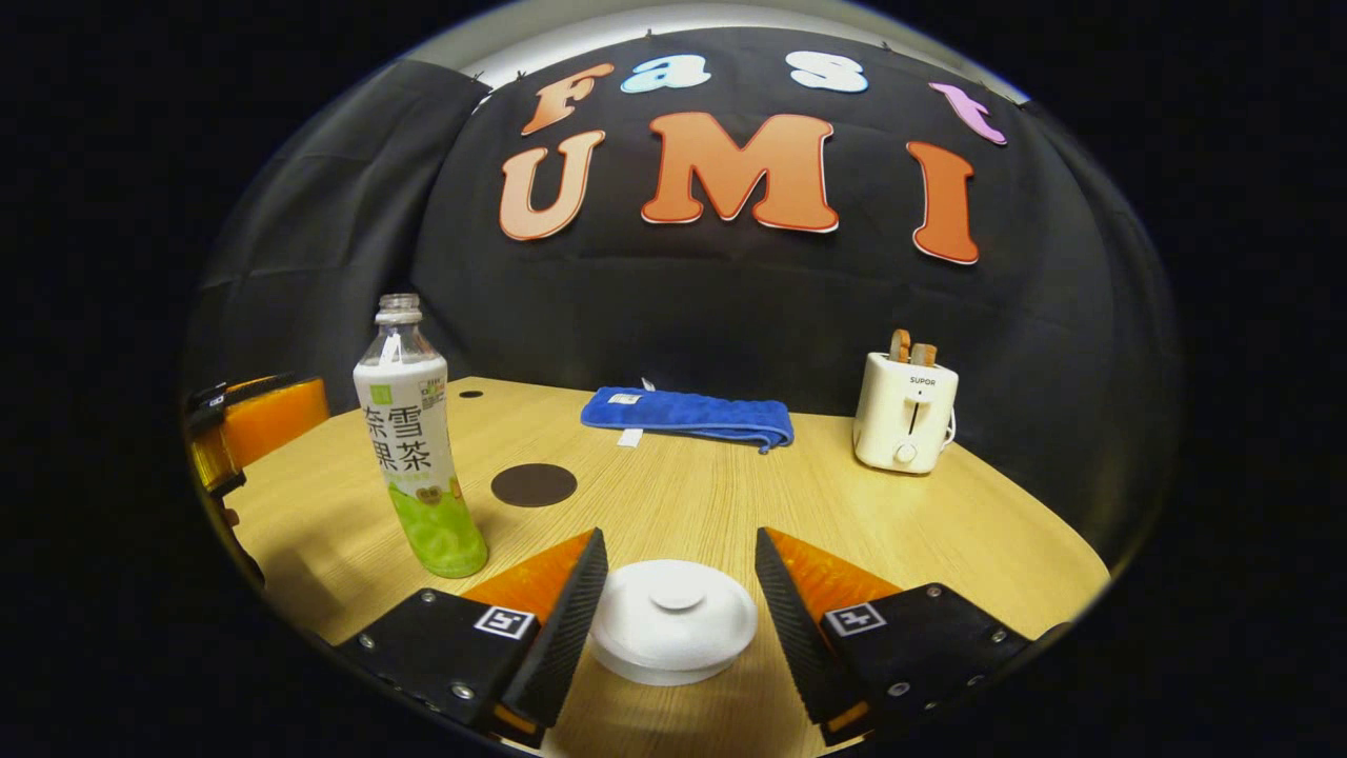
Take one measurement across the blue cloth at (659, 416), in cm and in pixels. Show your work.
Physical span ≈ 34.0 cm
Opposite edges: (582, 410), (793, 429)
Span in pixels = √((793 − 582)² + (429 − 410)²) = 212 px
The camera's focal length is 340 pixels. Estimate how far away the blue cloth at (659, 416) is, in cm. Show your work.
Depth = focal length × physical span / span in pixels = 340 × 34.0 / 212 = 54.5 cm
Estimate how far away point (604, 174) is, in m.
0.551
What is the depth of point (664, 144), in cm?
50.2
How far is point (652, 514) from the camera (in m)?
0.284
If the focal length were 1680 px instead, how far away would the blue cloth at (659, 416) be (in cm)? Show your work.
Depth = focal length × physical span / span in pixels = 1680 × 34.0 / 212 = 269.4 cm
